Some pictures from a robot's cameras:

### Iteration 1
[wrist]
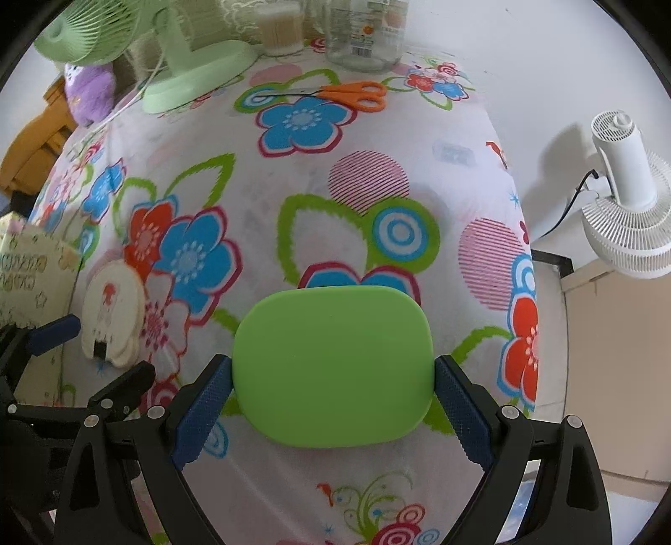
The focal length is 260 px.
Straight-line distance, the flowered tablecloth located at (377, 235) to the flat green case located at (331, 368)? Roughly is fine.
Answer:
about 83 millimeters
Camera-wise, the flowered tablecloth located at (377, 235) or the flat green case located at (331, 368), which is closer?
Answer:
the flat green case
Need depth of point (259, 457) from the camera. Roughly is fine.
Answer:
about 117 millimeters

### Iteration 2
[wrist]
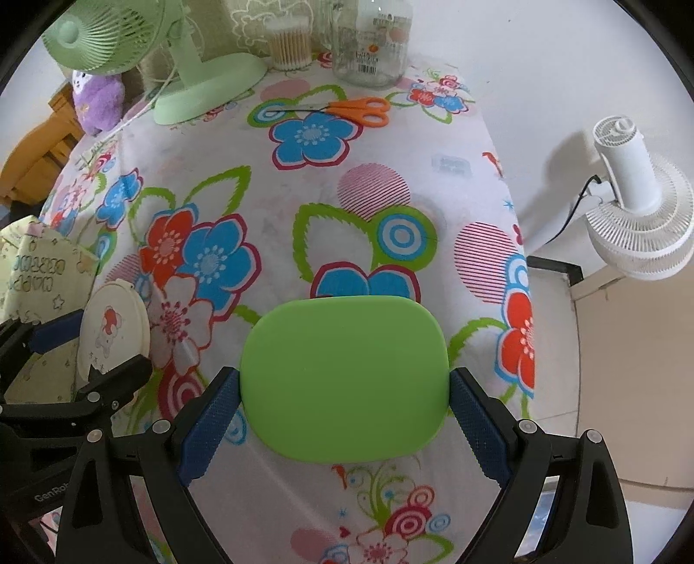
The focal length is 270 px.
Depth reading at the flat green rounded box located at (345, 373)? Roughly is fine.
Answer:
about 106 millimeters
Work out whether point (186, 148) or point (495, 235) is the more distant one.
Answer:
point (186, 148)
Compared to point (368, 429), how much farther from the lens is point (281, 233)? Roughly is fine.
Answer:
about 77 millimeters
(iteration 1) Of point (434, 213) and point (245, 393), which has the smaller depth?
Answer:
point (245, 393)
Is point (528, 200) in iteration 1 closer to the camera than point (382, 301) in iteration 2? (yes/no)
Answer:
no
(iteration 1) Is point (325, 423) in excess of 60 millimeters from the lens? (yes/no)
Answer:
yes
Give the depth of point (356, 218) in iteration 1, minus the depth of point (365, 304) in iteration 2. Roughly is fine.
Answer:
39 millimeters
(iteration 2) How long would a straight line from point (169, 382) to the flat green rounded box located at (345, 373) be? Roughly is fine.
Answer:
about 132 millimeters
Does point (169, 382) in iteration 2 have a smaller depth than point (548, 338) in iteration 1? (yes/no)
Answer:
yes
